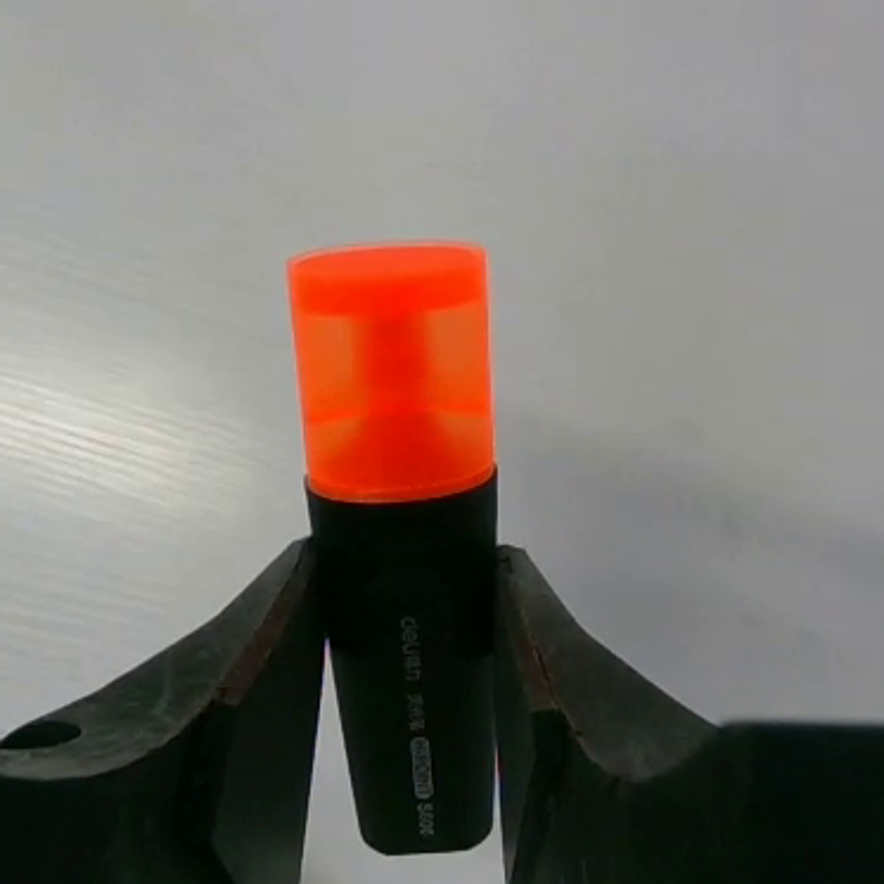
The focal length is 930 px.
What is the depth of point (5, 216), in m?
0.290
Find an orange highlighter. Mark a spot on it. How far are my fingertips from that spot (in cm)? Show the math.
Where the fingertips would meet: pixel (408, 568), depth ≈ 14.9 cm
Orange highlighter: pixel (392, 373), depth ≈ 12.2 cm
Forward = object depth - fingertip depth = 12.2 - 14.9 = -2.7 cm
Right of the fingertips ≈ -0.1 cm
Down from the fingertips ≈ -2.9 cm
Distance = √(forward² + right² + down²) = √((-2.7)² + (-0.1)² + (-2.9)²) = 4.0 cm
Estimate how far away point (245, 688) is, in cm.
8.7
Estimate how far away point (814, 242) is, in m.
0.319
